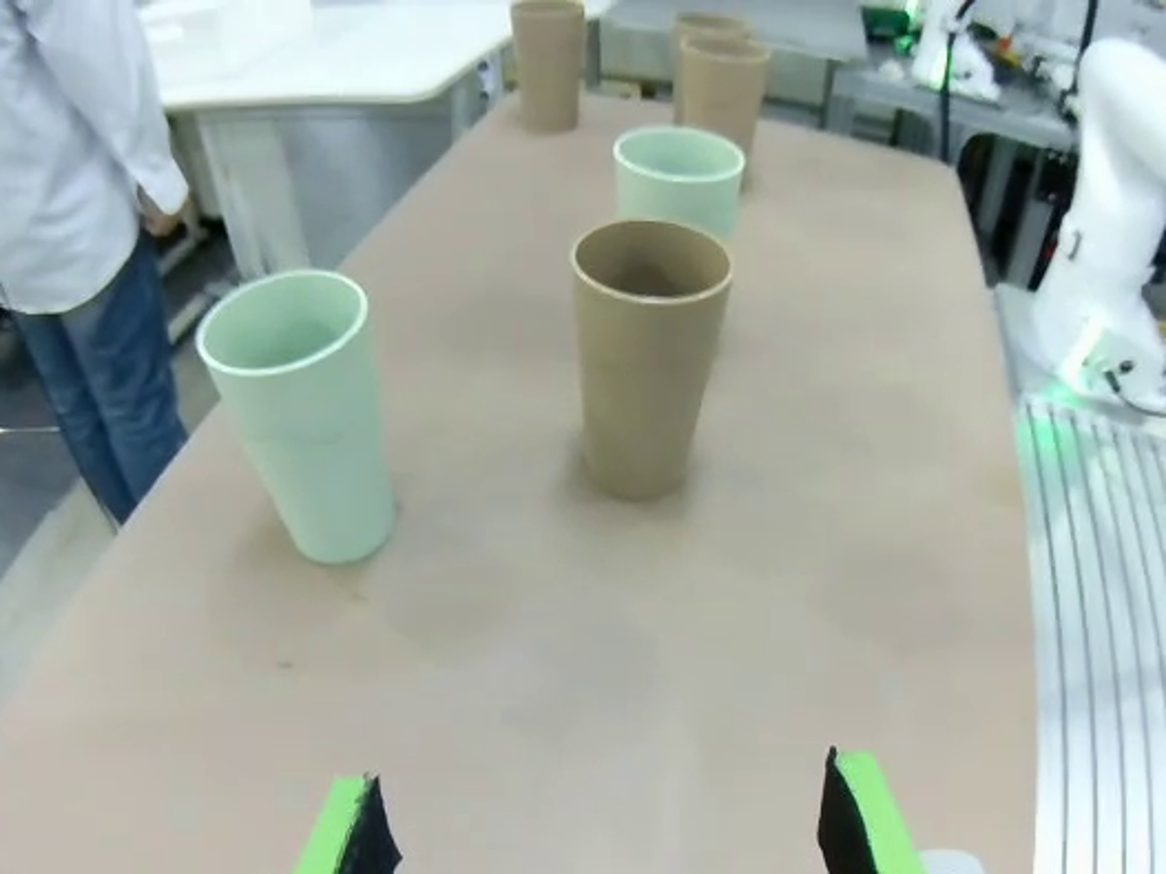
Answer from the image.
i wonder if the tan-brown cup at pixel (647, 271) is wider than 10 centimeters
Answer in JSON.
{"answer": false}

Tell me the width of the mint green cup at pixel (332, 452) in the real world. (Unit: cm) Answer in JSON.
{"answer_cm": 7.6}

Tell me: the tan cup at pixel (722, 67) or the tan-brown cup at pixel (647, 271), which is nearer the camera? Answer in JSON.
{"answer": "tan-brown cup"}

